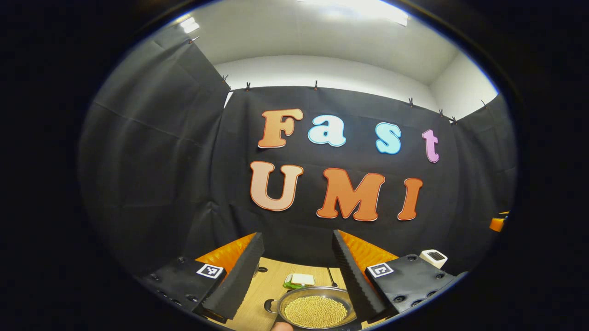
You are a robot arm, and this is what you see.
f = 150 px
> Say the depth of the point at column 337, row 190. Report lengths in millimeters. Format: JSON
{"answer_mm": 755}
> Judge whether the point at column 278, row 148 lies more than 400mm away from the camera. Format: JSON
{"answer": true}
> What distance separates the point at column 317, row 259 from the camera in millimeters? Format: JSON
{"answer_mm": 694}
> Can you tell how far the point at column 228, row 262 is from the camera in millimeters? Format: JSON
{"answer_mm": 78}
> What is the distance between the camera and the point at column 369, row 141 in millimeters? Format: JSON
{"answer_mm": 800}
